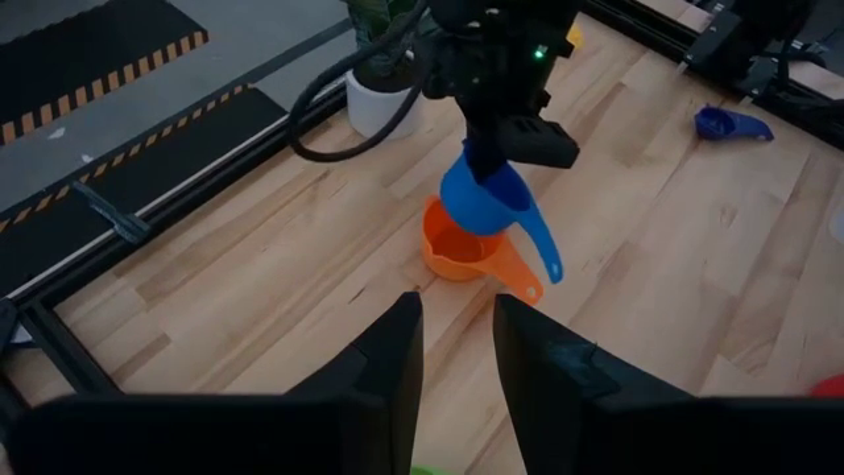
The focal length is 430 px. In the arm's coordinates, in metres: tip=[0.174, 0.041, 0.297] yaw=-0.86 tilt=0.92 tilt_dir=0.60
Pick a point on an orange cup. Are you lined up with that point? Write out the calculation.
Orange cup: at (464, 256)
Where the gripper would land, going straight down: (385, 452)
Error right in the picture ≈ 0.068 m
Error up in the picture ≈ 0.176 m
Picture right, in the arm's axes = (cos(yaw), sin(yaw)) = (cos(-0.86), sin(-0.86)) = (0.652, -0.758)
Picture up, in the arm's axes = (-sin(yaw), cos(yaw)) = (0.758, 0.652)
Move = error right × picture right + error up × picture up = 0.068 × (0.652, -0.758) + 0.176 × (0.758, 0.652) = (0.178, 0.063) m
Goal = tip + move = (0.174, 0.041) + (0.178, 0.063) = (0.352, 0.104) m
Distance to move = √(0.178² + 0.063²) = 0.189 m
Lined up (within 0.02 m)? 0.189 ≥ 0.02, so no
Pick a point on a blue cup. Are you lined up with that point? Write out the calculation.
Blue cup: at (488, 205)
Where the gripper would land, going straight down: (385, 452)
Error right in the picture ≈ 0.067 m
Error up in the picture ≈ 0.169 m
Picture right, in the arm's axes = (cos(yaw), sin(yaw)) = (cos(-0.86), sin(-0.86)) = (0.652, -0.758)
Picture up, in the arm's axes = (-sin(yaw), cos(yaw)) = (0.758, 0.652)
Move = error right × picture right + error up × picture up = 0.067 × (0.652, -0.758) + 0.169 × (0.758, 0.652) = (0.172, 0.059) m
Goal = tip + move = (0.174, 0.041) + (0.172, 0.059) = (0.346, 0.100) m
Distance to move = √(0.172² + 0.059²) = 0.182 m
Lined up (within 0.02 m)? 0.182 ≥ 0.02, so no
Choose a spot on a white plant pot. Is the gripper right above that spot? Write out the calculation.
White plant pot: at (373, 106)
Where the gripper would land, going straight down: (385, 452)
Error right in the picture ≈ -0.035 m
Error up in the picture ≈ 0.358 m
Picture right, in the arm's axes = (cos(yaw), sin(yaw)) = (cos(-0.86), sin(-0.86)) = (0.652, -0.758)
Picture up, in the arm's axes = (-sin(yaw), cos(yaw)) = (0.758, 0.652)
Move = error right × picture right + error up × picture up = -0.035 × (0.652, -0.758) + 0.358 × (0.758, 0.652) = (0.249, 0.260) m
Goal = tip + move = (0.174, 0.041) + (0.249, 0.260) = (0.423, 0.301) m
Distance to move = √(0.249² + 0.260²) = 0.360 m
Lined up (within 0.02 m)? 0.360 ≥ 0.02, so no
